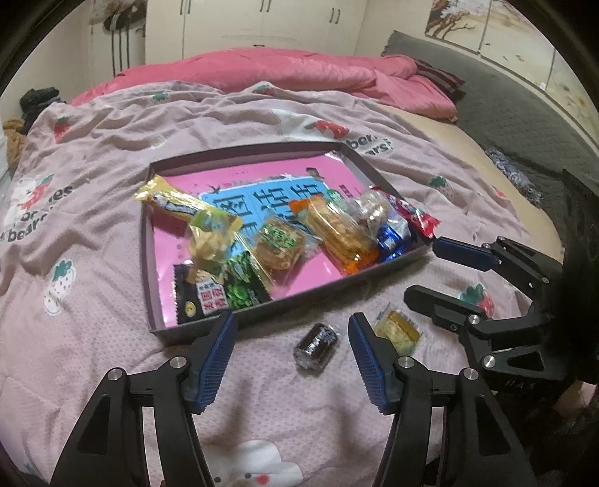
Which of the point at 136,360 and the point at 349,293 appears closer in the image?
the point at 136,360

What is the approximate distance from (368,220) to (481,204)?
364mm

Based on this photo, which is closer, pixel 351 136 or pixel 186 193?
pixel 186 193

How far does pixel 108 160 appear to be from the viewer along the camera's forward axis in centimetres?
25.4

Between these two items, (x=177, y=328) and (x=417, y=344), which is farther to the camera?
(x=417, y=344)

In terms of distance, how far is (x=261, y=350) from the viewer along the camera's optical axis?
16.9cm

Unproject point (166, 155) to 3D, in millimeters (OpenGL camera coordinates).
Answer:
(-200, 157, -293)

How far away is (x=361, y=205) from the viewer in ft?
0.674

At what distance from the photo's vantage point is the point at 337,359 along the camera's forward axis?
17.5cm

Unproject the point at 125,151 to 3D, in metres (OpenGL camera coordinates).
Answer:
(-0.287, 0.177, -0.284)

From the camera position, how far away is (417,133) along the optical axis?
0.491 metres

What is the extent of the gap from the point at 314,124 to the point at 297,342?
38.4cm

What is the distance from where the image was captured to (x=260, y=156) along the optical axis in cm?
31.3

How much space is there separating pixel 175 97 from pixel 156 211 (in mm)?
382

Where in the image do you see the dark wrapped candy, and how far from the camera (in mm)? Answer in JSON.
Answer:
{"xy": [315, 345], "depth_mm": 161}

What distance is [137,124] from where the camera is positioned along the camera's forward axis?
30.1 centimetres

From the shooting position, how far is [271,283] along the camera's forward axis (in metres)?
0.190

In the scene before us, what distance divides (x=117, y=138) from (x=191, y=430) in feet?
1.439

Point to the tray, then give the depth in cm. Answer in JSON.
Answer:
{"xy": [148, 240], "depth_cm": 18.8}
